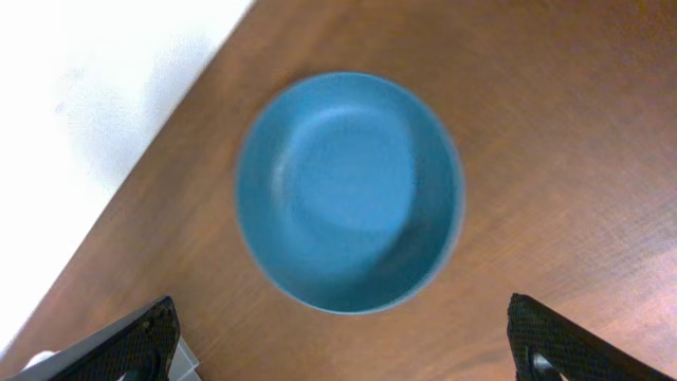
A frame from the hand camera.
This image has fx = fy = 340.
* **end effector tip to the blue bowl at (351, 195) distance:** 9 in
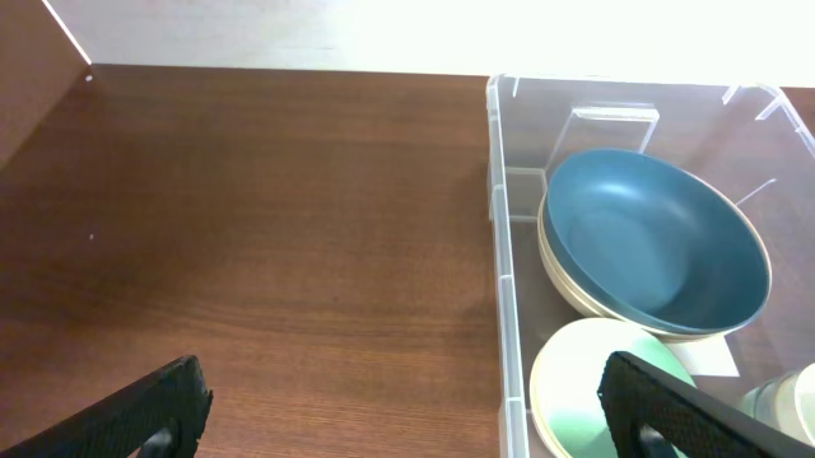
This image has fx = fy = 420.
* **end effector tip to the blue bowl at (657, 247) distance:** 16 in
